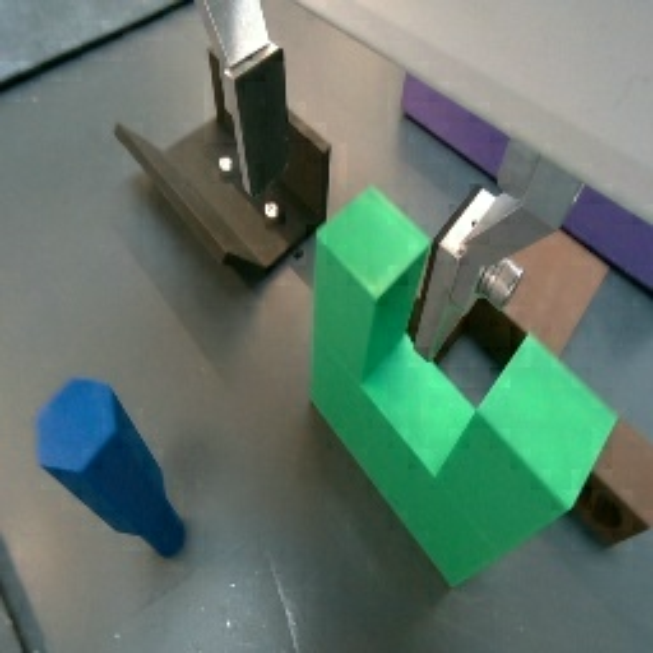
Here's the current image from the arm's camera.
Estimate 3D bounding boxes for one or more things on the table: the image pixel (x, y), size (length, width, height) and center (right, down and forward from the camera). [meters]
- blue hexagonal peg: [88, 440], [0.021, 0.019, 0.100], [-0.072, 0.048, 0.149] m
- green U-shaped block: [470, 485], [0.098, 0.031, 0.100], [0.038, 0.027, 0.170] m

